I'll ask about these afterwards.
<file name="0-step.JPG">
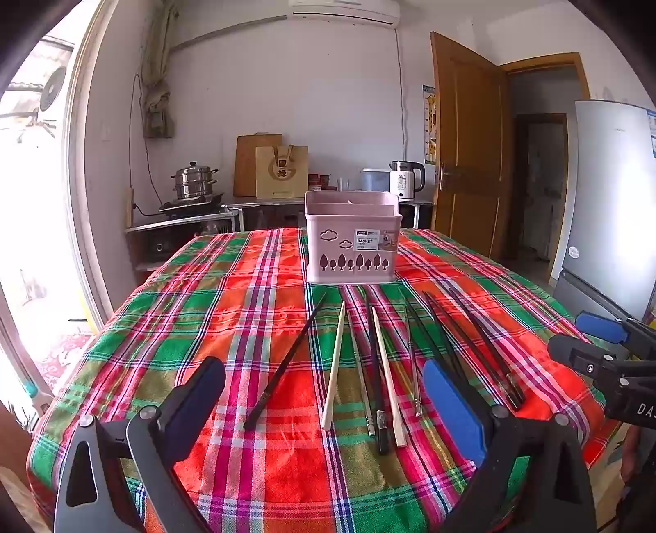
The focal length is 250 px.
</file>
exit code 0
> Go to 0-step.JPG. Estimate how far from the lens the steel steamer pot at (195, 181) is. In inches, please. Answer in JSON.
{"estimate_in": 48.8}
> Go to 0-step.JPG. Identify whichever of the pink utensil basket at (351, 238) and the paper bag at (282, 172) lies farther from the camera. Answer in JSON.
{"estimate": "paper bag"}
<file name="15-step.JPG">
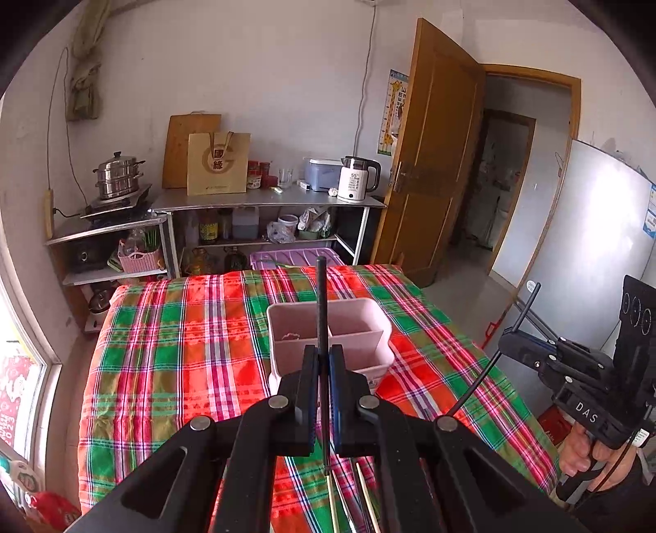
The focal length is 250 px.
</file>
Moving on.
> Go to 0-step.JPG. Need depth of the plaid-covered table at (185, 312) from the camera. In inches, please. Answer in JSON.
{"estimate_in": 12.3}
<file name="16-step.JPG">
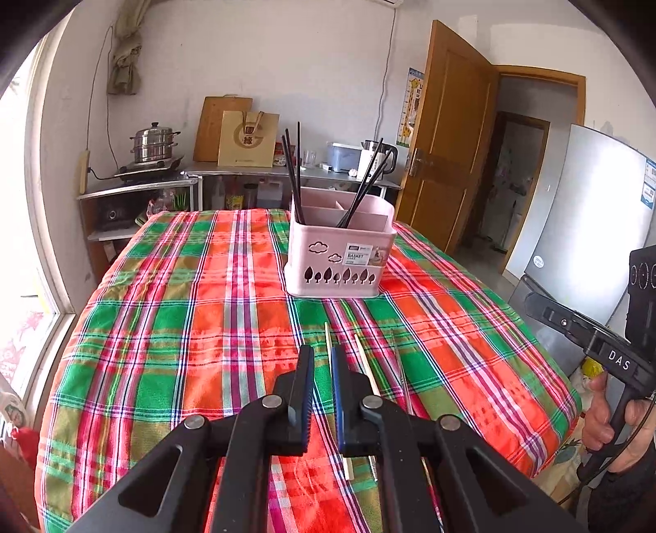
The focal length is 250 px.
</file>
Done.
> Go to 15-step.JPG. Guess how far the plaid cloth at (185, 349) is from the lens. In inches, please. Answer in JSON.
{"estimate_in": 15.1}
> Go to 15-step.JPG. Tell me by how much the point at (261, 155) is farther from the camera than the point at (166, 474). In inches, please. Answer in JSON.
{"estimate_in": 51.4}
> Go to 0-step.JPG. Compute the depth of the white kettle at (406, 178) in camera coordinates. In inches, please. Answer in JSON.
{"estimate_in": 50.4}
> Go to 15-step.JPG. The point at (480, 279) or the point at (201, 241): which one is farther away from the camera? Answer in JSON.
{"estimate": "point at (480, 279)"}
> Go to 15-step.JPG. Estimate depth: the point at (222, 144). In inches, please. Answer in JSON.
{"estimate_in": 39.4}
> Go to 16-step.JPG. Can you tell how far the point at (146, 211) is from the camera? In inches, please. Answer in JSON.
{"estimate_in": 42.6}
